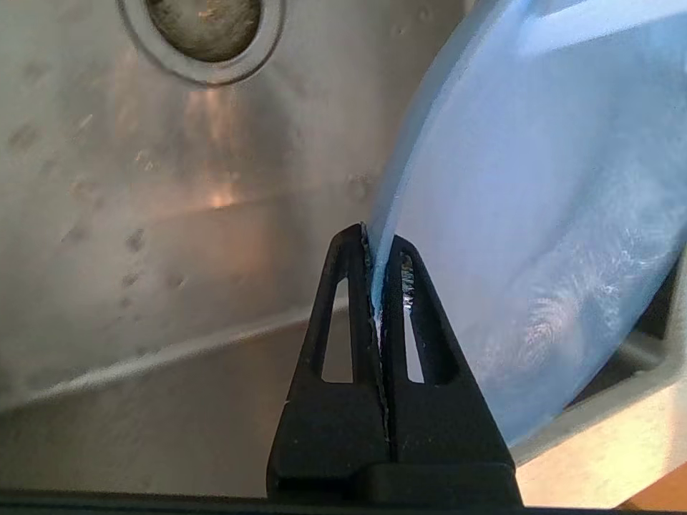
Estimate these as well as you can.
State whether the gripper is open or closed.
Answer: Closed on an object
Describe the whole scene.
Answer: A black two-fingered gripper holds the edge of a translucent, bluish plastic item over a stainless steel sink. The sink has a round drain near the top of the view and some water spots on its surface. A brightly lit edge of the sink and a bit of orange-brown surface show at the lower right.
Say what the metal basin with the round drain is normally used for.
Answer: It is a sink, normally used for washing dishes and draining away water.
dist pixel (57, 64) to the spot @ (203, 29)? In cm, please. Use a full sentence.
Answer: A string stretched from pixel (57, 64) to the spot @ (203, 29) would measure 10.5 centimetres.
